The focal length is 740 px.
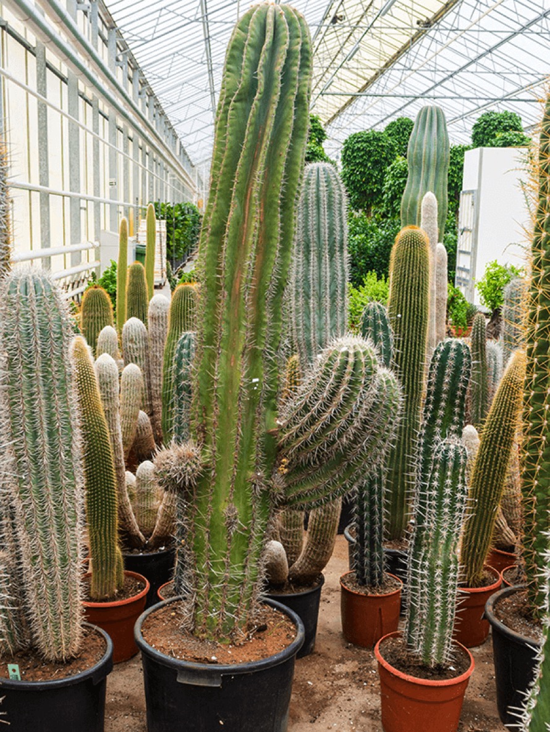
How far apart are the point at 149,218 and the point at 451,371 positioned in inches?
187

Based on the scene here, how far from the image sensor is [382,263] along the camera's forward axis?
10281mm

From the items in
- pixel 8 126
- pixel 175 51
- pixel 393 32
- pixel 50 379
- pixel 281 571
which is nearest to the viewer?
pixel 50 379

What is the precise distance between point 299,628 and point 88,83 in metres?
5.61

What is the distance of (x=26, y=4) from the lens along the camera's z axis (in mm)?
3807

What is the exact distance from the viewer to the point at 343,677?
3.13m

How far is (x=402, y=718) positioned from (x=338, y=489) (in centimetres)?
90

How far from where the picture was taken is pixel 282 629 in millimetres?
2543

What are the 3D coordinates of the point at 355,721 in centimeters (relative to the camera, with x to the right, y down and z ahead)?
(31, 136, 283)

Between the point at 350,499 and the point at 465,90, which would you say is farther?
the point at 465,90

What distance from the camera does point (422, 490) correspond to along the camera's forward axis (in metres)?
2.72

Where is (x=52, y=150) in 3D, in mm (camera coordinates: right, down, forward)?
(-2693, -2610, 8938)

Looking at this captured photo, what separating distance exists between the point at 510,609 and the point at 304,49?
222 cm

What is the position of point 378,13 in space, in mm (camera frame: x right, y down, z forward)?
(2430, -8276, 17359)

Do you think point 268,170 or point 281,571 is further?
point 281,571

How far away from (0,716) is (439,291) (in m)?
4.38

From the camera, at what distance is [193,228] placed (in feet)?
57.1

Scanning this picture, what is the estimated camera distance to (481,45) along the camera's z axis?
64.0 ft

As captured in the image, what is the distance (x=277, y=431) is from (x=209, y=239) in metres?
0.65

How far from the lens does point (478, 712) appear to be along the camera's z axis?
292 cm

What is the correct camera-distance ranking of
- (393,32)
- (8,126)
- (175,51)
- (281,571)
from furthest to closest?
(393,32) > (175,51) > (8,126) > (281,571)

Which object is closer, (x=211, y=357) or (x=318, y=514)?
(x=211, y=357)

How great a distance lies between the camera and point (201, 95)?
2498 centimetres
